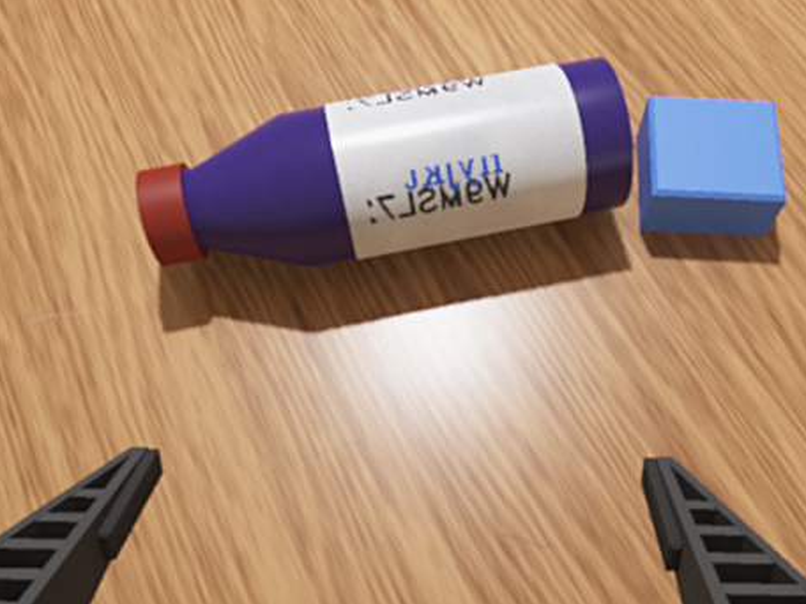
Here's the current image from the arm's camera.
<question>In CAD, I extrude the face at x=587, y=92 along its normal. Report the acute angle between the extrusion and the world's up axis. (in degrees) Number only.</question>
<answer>3</answer>
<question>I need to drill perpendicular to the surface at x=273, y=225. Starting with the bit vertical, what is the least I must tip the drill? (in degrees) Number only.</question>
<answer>60</answer>
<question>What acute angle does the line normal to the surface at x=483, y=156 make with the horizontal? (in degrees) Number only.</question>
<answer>55</answer>
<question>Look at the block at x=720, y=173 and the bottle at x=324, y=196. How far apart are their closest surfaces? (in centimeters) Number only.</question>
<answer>0.8</answer>
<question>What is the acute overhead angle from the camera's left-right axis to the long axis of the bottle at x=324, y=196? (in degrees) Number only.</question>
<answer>11</answer>
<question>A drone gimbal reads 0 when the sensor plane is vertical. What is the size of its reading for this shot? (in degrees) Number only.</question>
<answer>63</answer>
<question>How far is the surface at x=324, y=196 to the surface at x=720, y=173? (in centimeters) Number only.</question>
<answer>12.4</answer>
